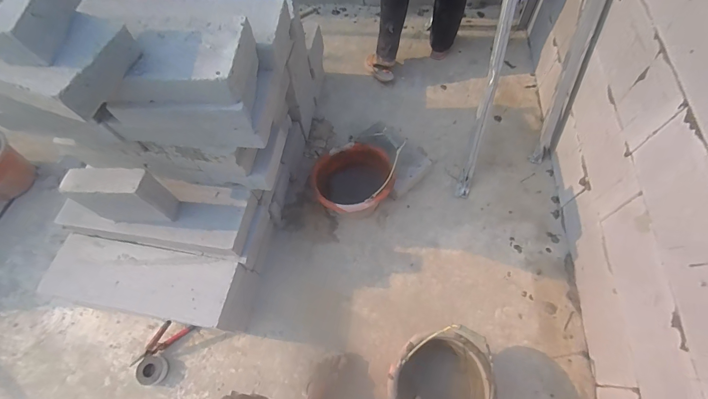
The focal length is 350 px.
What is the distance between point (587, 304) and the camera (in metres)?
1.17

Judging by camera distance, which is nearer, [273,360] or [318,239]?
[273,360]

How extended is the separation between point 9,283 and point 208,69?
137.9 cm

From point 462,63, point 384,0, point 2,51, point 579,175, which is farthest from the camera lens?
point 462,63

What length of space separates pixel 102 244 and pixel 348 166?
90.0 centimetres

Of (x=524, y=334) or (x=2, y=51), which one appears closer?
(x=2, y=51)

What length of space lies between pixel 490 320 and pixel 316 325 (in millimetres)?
604

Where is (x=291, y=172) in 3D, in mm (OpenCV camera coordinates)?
(-254, -111, 1431)

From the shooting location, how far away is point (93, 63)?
0.67 metres

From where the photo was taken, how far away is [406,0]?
4.696 ft

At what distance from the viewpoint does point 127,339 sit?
48.50 inches

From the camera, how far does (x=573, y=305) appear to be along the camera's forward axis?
3.998ft

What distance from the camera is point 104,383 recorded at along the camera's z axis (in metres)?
1.17

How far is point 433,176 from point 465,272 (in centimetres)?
40.2

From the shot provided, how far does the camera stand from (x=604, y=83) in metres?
1.14

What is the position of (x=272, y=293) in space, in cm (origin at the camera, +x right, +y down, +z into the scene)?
(-29.1, 33.6, 125.7)

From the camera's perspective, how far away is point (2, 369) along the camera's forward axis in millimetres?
1226

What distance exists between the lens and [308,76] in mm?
1449

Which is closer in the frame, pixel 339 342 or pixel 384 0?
pixel 339 342

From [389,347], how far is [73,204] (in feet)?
3.73

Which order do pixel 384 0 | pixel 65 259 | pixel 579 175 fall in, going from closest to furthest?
1. pixel 65 259
2. pixel 579 175
3. pixel 384 0

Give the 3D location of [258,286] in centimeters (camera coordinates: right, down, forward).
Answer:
(-34.3, 31.2, 125.2)

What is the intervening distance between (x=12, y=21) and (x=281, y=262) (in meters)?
0.93
